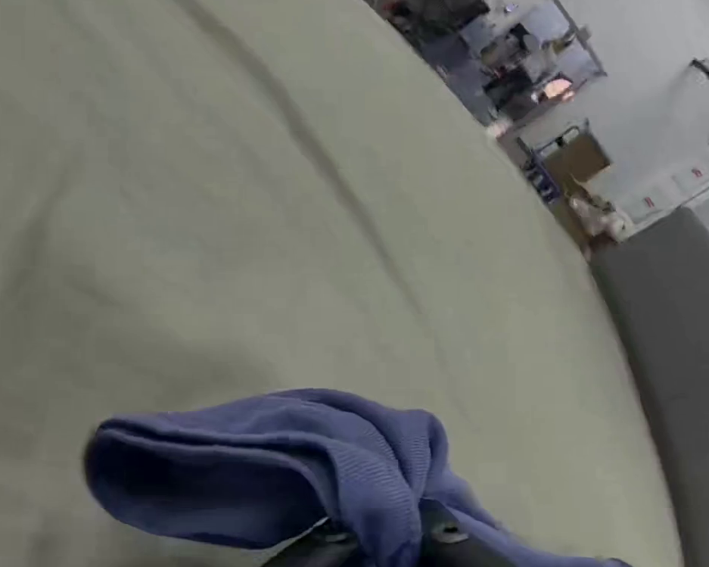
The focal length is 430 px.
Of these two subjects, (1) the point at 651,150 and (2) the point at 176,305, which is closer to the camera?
(2) the point at 176,305

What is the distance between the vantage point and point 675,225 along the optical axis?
4.437ft

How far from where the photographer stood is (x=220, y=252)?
249 mm

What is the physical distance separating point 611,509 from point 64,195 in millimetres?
736

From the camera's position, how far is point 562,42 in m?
5.871

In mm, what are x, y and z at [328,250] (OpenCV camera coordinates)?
(-20, -26, 329)

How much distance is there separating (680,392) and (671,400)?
39 mm

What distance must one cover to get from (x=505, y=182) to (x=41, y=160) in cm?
107.1

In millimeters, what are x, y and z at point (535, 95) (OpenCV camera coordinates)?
(3051, -3302, 6600)

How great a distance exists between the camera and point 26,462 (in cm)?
12.1

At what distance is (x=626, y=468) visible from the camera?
684 millimetres

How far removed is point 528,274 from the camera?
30.00 inches

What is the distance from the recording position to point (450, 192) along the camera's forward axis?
0.643m

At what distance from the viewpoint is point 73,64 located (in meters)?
0.229

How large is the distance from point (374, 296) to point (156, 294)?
0.182 m

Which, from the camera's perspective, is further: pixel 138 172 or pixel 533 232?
pixel 533 232

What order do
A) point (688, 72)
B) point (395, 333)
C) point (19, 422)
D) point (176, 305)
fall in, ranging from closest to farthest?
point (19, 422), point (176, 305), point (395, 333), point (688, 72)

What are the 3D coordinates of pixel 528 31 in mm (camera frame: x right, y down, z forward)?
(2728, -4165, 5905)

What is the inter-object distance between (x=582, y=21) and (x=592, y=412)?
24.187 feet

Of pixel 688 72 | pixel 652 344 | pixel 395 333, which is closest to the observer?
pixel 395 333

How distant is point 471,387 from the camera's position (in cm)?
38.1

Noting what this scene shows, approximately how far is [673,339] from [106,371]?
4.909 ft

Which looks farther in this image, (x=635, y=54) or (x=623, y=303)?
(x=635, y=54)
